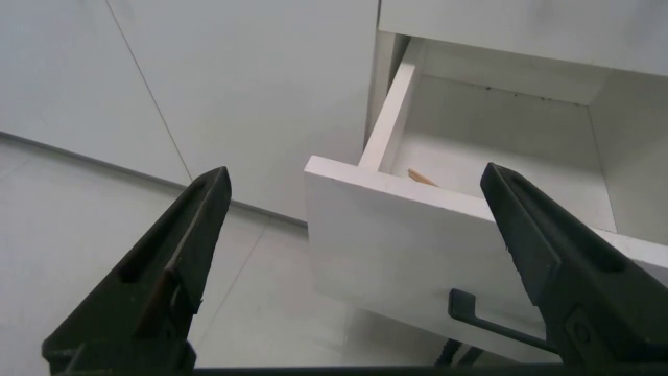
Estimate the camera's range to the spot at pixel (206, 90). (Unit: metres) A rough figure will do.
About 0.54 m.
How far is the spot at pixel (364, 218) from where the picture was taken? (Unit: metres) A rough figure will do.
Around 0.26 m.
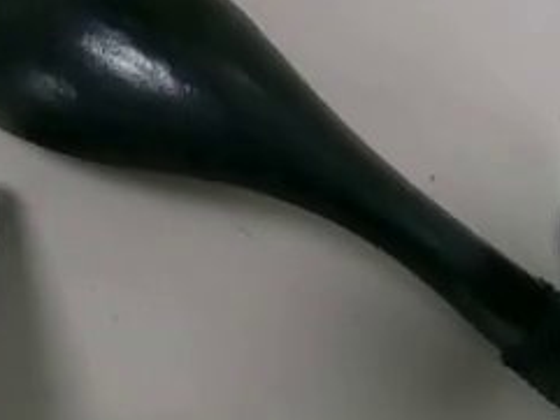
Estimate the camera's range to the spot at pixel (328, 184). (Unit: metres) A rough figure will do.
About 0.12 m.
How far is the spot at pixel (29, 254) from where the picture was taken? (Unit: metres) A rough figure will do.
Around 0.14 m.
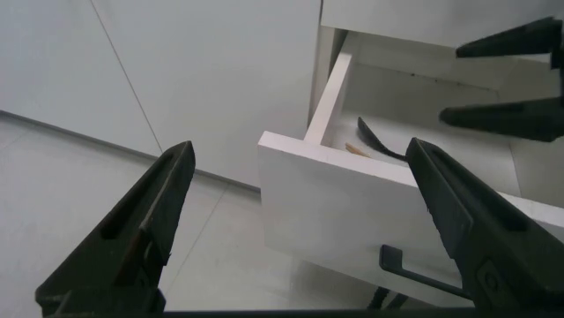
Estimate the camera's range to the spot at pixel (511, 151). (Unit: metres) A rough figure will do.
About 0.48 m.
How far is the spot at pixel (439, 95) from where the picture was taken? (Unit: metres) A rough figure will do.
Around 0.57 m.
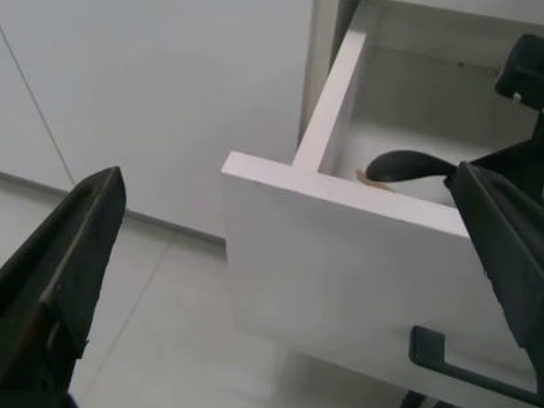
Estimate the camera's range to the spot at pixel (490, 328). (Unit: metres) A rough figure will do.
About 0.28 m.
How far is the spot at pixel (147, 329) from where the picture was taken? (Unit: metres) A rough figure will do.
Around 0.71 m.
